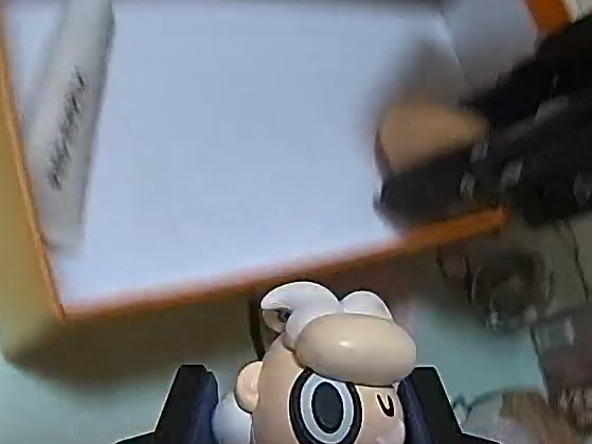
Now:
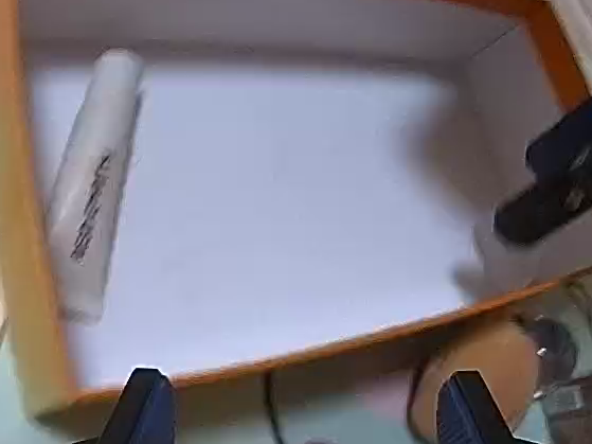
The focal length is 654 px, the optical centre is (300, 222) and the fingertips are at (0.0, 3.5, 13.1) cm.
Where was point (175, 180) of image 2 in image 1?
[153, 105]
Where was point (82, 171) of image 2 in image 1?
[56, 97]
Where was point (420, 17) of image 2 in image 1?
out of view
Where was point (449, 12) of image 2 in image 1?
out of view
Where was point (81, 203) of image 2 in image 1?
[56, 130]
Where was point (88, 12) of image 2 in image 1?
out of view
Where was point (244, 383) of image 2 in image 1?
[229, 302]
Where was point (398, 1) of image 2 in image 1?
out of view
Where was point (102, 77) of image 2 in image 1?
[74, 2]
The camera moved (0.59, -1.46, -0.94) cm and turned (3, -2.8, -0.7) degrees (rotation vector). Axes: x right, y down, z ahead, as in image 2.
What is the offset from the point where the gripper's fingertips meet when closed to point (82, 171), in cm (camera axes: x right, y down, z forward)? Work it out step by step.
Same point in image 1: (56, 97)
Lens distortion: too large to triangulate
Depth by eye ≈ 19.6 cm
Right of the camera ≈ -6.8 cm
Down from the camera ≈ -1.6 cm
From the fingertips = (right, down, depth) − fingertips = (-6.8, -1.6, 19.6) − (0.0, 3.5, 13.1) = (-6.8, -5.1, 6.5) cm
Would the fingertips close on that exact spot? no
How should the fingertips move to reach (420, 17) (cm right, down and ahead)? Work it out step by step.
Same point in image 1: out of view, so can't triangulate
Depth by eye ≈ 28.2 cm
Right of the camera ≈ 5.5 cm
Down from the camera ≈ -9.3 cm
From the fingertips = (right, down, depth) − fingertips = (5.5, -9.3, 28.2) − (0.0, 3.5, 13.1) = (5.5, -12.8, 15.1) cm
Would the fingertips close on that exact spot? no
